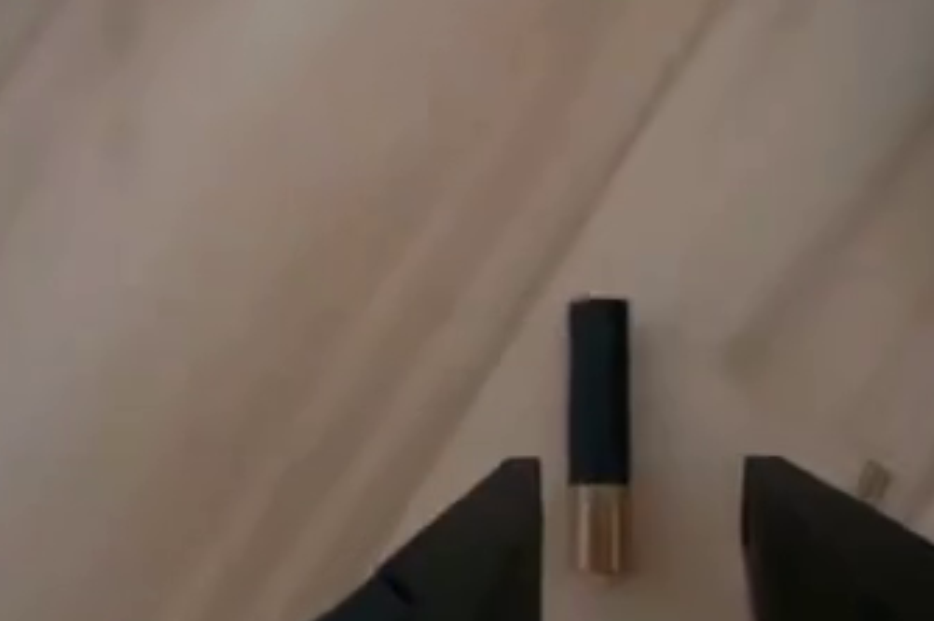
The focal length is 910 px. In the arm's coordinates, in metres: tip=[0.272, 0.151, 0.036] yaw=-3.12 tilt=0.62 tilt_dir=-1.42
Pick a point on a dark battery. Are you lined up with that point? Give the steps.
Dark battery: pixel (602, 401)
Where the gripper would land, going straight down: (637, 519)
Gap right in the image ~ -0.006 m
Gap up in the image ~ 0.019 m
Image right, in the arm's axes = (cos(yaw), sin(yaw)) = (cos(-3.12), sin(-3.12)) = (-1.000, -0.022)
Image up, in the arm's axes = (-sin(yaw), cos(yaw)) = (0.022, -1.000)
Move = gap right * image right + gap up * image up = -0.006 * (-1.000, -0.022) + 0.019 * (0.022, -1.000) = (0.006, -0.019) m
Target = tip + move = (0.272, 0.151) + (0.006, -0.019) = (0.278, 0.132) m
Distance to move = sqrt(0.006**2 + (-0.019)**2) = 0.01992 m
Lined up (within 0.02 m)? 0.01992 < 0.02, so yes
